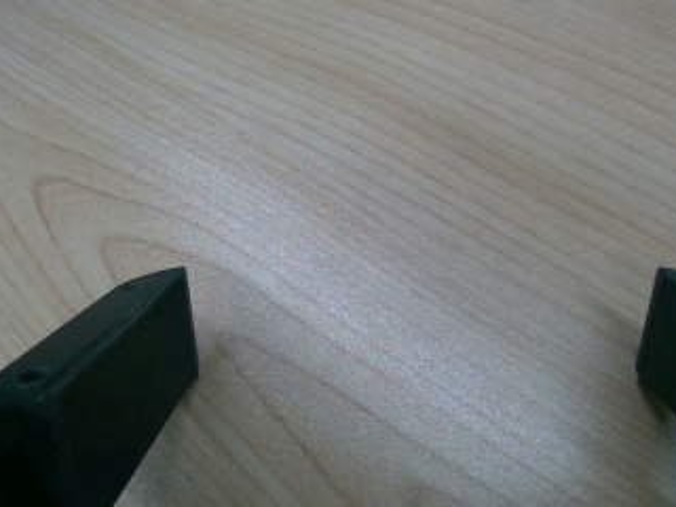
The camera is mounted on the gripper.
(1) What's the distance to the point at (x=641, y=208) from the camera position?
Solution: 10.6 centimeters.
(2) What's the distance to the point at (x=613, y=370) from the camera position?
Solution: 9.0 centimeters.
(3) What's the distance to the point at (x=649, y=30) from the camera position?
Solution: 13.4 centimeters.
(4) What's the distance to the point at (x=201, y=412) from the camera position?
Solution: 9.3 centimeters.
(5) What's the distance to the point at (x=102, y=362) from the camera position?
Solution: 6.1 centimeters.
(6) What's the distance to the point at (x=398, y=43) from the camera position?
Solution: 13.6 centimeters.
